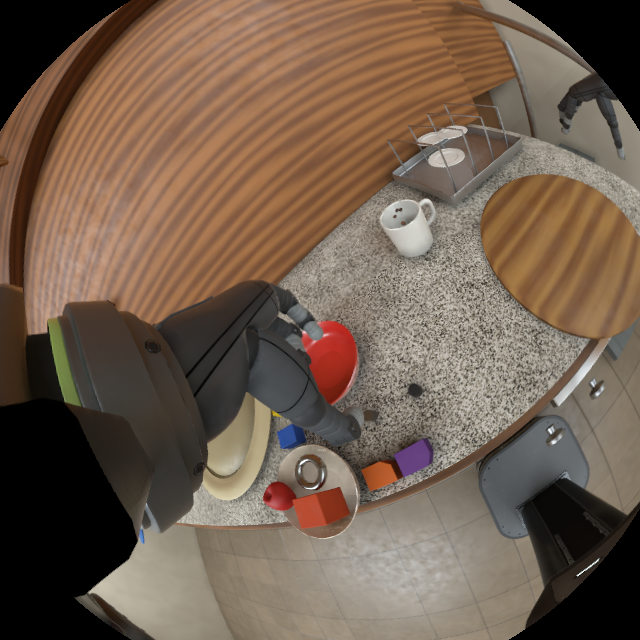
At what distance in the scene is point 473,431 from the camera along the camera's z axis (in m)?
0.239

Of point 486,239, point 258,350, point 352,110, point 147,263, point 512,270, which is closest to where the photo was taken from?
point 258,350

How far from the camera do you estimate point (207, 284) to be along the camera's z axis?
0.657m

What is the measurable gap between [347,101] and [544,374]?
28.78 inches

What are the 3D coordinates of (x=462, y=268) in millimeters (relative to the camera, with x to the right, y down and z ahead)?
(265, -96, 350)

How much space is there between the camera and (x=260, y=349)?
0.075 metres

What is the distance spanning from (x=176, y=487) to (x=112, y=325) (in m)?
0.034

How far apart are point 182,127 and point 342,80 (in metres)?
0.425

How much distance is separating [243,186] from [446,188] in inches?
20.67

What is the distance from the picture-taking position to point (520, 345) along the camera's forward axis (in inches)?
9.35

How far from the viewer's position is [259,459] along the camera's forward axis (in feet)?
1.461

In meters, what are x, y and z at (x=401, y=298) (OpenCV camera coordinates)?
(0.159, -0.042, 0.416)

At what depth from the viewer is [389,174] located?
57.8cm

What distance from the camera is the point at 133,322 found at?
4.0cm

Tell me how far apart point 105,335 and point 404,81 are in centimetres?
82.8

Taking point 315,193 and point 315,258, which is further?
point 315,258

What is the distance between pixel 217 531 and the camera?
151.7cm

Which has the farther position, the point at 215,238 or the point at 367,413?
the point at 215,238

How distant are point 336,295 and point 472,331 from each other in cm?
32.2

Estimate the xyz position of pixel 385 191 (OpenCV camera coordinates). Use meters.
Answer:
(0.201, -0.395, 0.590)

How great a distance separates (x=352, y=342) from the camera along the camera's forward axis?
1.375 feet

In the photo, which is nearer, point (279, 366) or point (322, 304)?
point (279, 366)

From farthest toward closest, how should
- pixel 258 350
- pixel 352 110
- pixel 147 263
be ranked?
pixel 147 263, pixel 352 110, pixel 258 350
